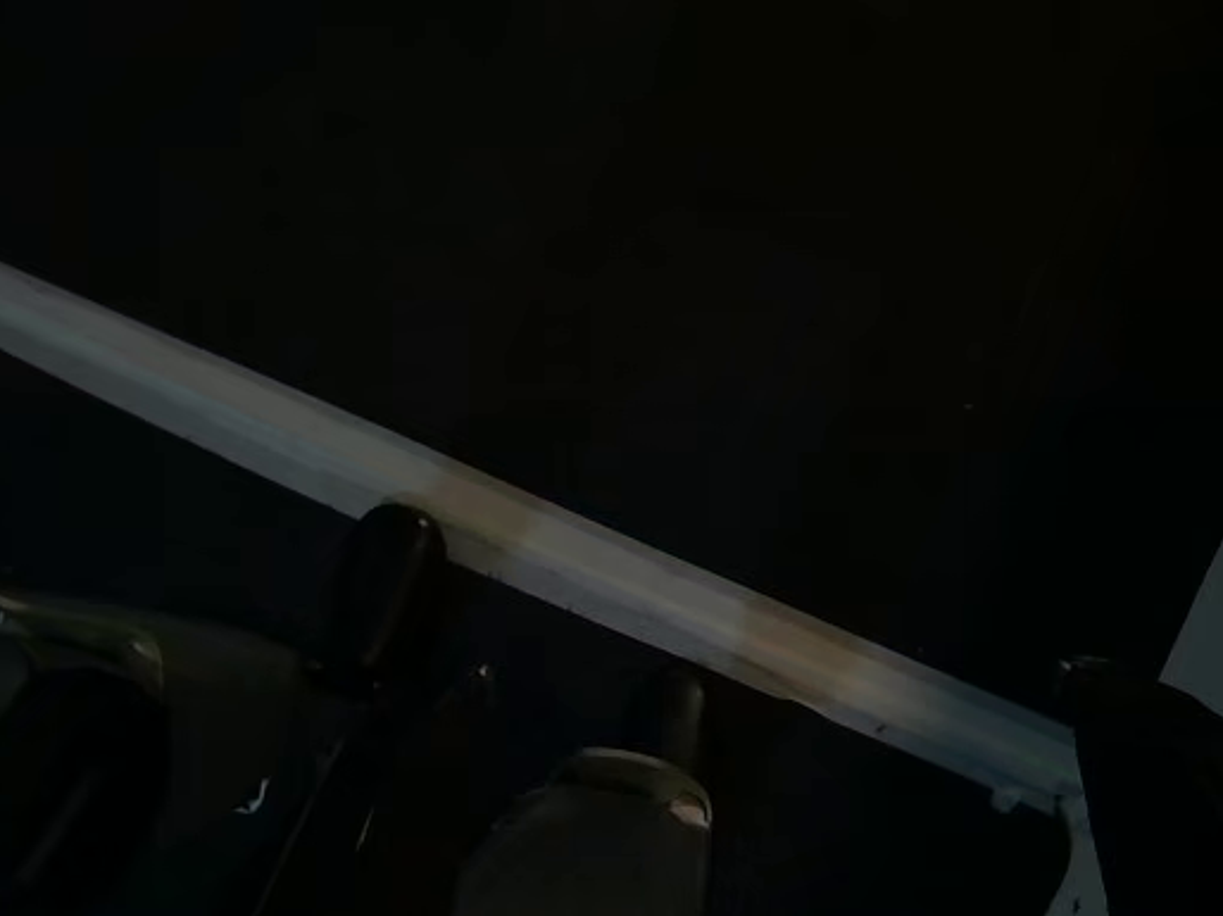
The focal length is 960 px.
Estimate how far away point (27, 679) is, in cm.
30.2
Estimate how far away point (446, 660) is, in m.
0.66
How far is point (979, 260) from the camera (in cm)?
67.1
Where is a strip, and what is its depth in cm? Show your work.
Location: (324, 453)
Endpoints: (483, 571), (518, 491)
Apparent span = √((518 - 483)² + (571 - 491)²) = 87 px
Real span ≈ 6.1 cm
Distance = focal length × real span / apparent span = 960 × 6.1 / 87 = 67.3 cm
